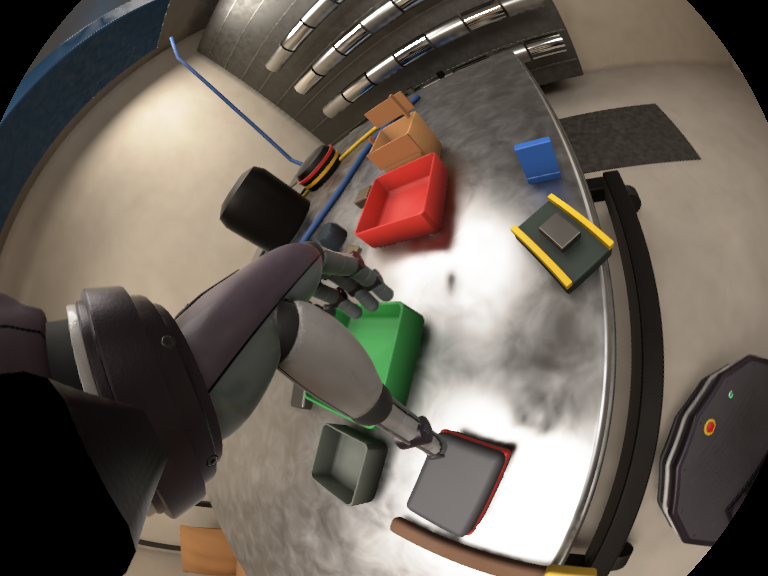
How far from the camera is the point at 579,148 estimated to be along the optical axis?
41.73 inches

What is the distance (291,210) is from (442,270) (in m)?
0.66

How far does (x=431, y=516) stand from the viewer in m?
0.15

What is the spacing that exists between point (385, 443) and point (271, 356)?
0.883 feet

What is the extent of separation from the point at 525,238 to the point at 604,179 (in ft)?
3.07

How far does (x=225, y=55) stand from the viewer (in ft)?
4.29

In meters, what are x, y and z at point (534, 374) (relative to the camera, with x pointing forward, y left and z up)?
(0.201, -0.144, -0.083)

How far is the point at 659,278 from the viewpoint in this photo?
1.954 ft

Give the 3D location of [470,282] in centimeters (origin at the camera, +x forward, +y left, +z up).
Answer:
(29.7, -10.6, 0.7)

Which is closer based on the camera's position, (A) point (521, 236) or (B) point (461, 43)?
(A) point (521, 236)

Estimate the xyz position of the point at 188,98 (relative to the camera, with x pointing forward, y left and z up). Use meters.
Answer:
(1.292, 1.737, 1.684)

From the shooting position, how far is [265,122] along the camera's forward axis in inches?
74.95

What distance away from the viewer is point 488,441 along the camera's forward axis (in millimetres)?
200

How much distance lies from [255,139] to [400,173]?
217.9cm

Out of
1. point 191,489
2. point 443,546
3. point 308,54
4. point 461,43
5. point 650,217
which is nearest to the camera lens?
point 191,489

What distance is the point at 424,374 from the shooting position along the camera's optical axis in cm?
28.4

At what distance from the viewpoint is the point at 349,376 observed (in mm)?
87

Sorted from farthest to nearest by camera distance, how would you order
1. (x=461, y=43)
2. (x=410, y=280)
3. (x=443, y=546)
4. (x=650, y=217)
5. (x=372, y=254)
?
(x=461, y=43), (x=650, y=217), (x=372, y=254), (x=410, y=280), (x=443, y=546)

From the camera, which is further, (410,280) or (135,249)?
(135,249)

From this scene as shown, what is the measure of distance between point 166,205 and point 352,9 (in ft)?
6.52

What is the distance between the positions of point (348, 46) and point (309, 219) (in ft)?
5.02

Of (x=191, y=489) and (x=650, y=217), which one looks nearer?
(x=191, y=489)

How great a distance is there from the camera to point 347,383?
0.09m
